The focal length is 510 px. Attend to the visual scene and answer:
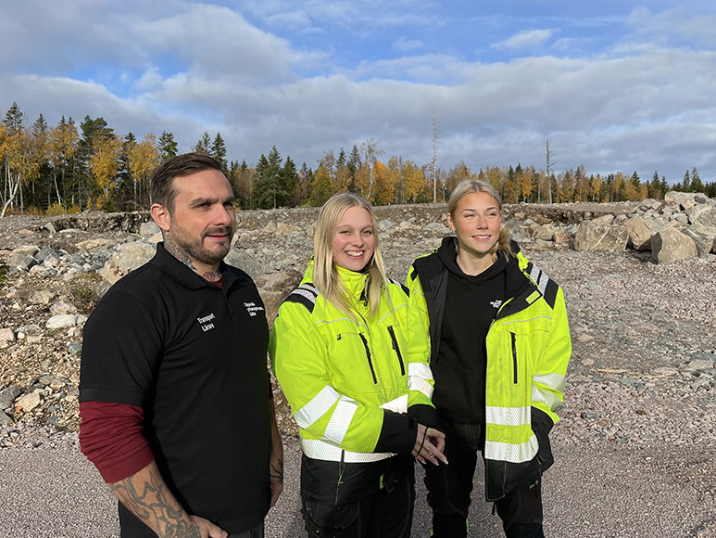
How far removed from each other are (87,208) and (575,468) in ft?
191

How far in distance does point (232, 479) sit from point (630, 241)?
17.5 metres

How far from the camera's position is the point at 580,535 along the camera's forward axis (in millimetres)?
3782

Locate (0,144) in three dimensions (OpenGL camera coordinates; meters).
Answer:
(-30.86, 10.75, -44.18)

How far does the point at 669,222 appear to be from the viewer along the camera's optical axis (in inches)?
745

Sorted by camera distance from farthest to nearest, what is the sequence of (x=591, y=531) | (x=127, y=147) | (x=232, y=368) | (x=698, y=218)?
(x=127, y=147) → (x=698, y=218) → (x=591, y=531) → (x=232, y=368)

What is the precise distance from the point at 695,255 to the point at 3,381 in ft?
54.5

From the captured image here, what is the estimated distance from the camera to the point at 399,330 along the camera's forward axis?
8.66 feet

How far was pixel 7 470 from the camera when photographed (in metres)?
4.95

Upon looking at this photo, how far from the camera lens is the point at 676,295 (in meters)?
11.9

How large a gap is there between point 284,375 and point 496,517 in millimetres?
2709

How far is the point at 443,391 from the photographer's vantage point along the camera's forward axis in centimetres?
309

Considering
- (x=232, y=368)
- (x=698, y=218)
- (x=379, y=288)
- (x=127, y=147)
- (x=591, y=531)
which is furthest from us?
(x=127, y=147)

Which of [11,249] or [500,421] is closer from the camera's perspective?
[500,421]

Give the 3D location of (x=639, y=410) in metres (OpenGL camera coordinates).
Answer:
(3.43, -1.72, -6.22)

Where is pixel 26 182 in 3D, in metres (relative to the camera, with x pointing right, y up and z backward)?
(-32.39, 8.46, -50.00)

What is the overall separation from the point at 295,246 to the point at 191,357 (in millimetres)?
15914

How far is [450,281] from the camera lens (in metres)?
3.12

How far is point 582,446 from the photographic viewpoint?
5.31 meters

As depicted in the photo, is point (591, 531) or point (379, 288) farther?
point (591, 531)

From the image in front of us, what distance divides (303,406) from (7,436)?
17.4 ft

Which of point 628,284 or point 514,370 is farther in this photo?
point 628,284

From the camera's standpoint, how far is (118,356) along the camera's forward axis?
1.66 m
